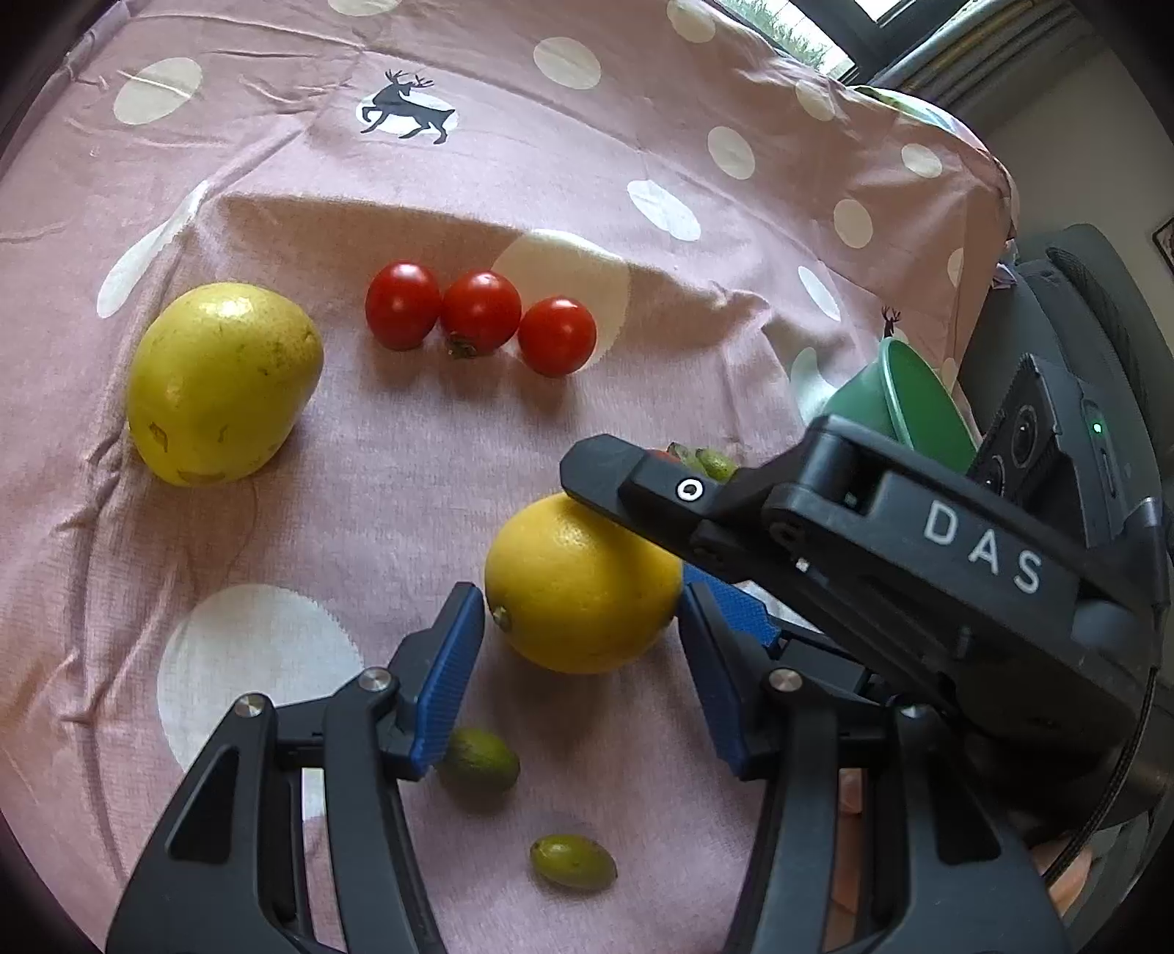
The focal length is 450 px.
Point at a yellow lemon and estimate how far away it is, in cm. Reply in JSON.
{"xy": [580, 588], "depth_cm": 9.8}
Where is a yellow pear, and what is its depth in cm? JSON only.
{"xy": [220, 382], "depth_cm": 7.2}
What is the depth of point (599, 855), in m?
0.097
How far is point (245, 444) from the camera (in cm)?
8.4
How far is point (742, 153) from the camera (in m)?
0.360
